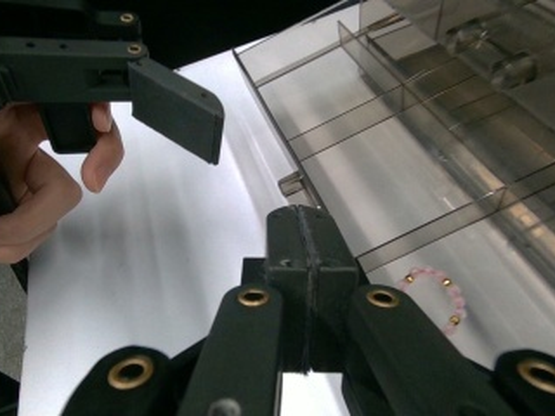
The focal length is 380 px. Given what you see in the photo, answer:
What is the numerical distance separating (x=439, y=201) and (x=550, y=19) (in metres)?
0.101

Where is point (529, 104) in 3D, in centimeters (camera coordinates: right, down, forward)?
(9.2, -3.8, 14.2)

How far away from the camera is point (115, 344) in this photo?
7.70 inches

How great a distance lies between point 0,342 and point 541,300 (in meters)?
1.157

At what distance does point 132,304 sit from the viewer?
0.207m

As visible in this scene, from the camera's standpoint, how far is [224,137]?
271mm

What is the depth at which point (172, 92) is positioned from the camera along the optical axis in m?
0.129

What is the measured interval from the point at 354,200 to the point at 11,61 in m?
0.173

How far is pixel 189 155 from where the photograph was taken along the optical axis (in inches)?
10.53

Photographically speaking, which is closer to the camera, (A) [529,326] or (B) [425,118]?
(A) [529,326]

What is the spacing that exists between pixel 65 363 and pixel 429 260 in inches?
7.75

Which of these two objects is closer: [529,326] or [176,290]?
[529,326]

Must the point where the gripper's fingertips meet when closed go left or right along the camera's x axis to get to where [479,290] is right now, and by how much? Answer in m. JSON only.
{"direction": "right", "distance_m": 0.090}

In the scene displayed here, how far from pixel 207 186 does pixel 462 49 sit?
16.1 cm

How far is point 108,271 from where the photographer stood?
22.3 cm

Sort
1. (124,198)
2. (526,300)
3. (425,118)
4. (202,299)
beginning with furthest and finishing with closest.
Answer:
(124,198) > (425,118) > (202,299) > (526,300)

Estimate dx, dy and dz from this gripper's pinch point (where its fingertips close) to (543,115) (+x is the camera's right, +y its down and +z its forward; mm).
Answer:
(92, -40, 27)

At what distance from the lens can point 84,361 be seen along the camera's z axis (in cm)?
19.3

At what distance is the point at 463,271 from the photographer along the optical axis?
0.186 meters

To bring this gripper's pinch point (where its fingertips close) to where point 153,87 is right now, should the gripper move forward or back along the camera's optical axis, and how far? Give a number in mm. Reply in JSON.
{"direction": "forward", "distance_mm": 19}

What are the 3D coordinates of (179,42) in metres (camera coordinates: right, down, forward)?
(-0.089, -0.150, 0.336)

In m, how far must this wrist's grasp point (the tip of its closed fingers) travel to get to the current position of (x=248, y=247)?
0.105

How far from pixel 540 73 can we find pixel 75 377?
0.243m

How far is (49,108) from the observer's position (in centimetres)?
14.5

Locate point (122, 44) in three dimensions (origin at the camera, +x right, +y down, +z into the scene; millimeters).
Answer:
(-58, -61, 136)

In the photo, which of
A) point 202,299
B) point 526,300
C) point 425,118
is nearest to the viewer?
point 526,300
